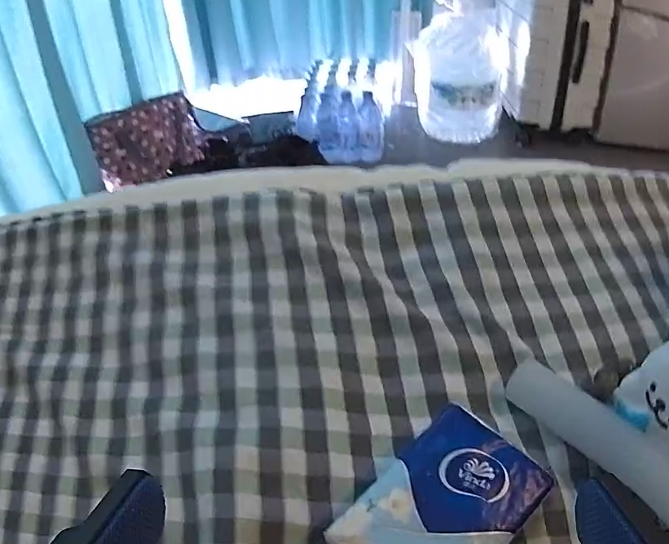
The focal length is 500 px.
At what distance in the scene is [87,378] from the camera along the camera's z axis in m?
0.227

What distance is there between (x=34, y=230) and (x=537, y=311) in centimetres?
30.1

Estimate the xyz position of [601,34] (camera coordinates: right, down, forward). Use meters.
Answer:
(0.780, -0.745, 1.243)

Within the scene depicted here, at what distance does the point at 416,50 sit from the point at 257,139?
0.563 meters

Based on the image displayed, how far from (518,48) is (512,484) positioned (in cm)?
152.4

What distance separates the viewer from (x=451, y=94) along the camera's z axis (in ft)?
4.734

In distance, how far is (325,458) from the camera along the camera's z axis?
18.7 centimetres

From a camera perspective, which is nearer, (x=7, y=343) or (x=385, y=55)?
(x=7, y=343)

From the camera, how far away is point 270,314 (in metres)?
0.239

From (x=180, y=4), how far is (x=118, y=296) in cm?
175.3

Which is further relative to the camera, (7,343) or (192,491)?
(7,343)

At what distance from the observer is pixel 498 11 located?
4.864 ft

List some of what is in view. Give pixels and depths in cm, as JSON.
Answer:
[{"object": "checked bed", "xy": [144, 346], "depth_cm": 23.6}]

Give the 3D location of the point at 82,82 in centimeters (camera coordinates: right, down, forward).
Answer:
(-71.4, -55.3, 123.2)

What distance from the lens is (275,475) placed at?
0.181 metres

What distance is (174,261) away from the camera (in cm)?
26.6

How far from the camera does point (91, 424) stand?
210mm

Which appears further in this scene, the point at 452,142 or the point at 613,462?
the point at 452,142
